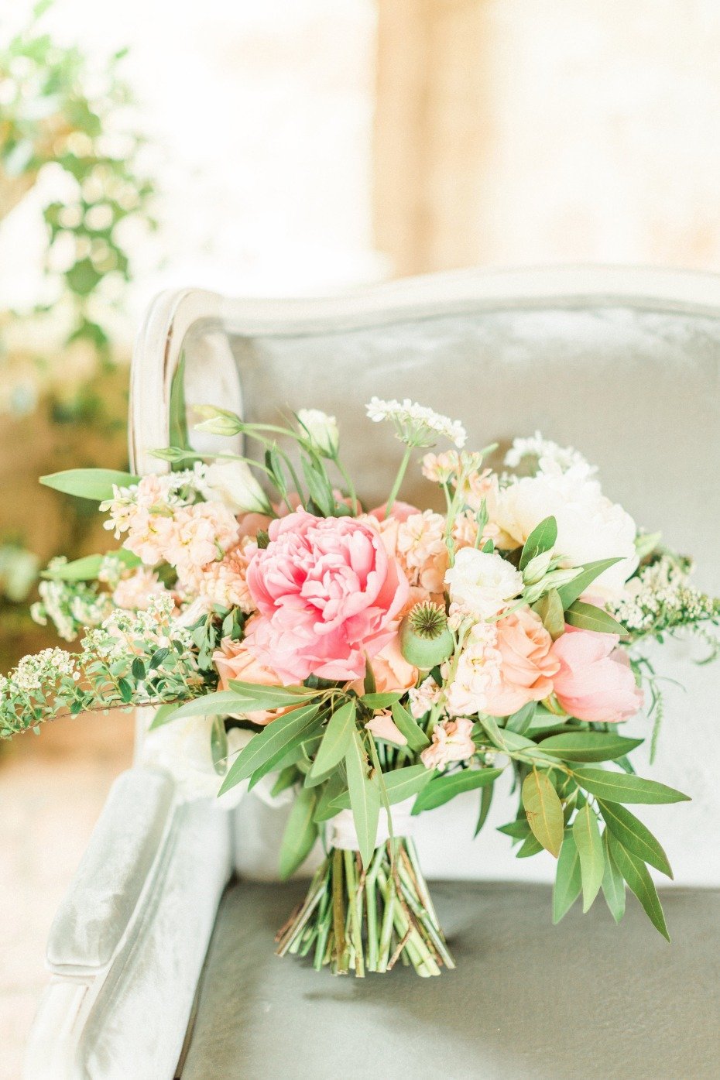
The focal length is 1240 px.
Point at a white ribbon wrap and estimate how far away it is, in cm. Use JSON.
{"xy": [350, 833], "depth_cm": 87.0}
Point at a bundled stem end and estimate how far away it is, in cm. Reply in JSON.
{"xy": [368, 915], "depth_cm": 87.4}
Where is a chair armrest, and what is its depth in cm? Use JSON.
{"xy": [111, 872], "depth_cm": 85.0}
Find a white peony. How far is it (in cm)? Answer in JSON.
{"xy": [574, 522], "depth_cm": 78.7}
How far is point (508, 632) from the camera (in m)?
0.768
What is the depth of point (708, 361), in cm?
99.0
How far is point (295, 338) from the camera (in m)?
1.032
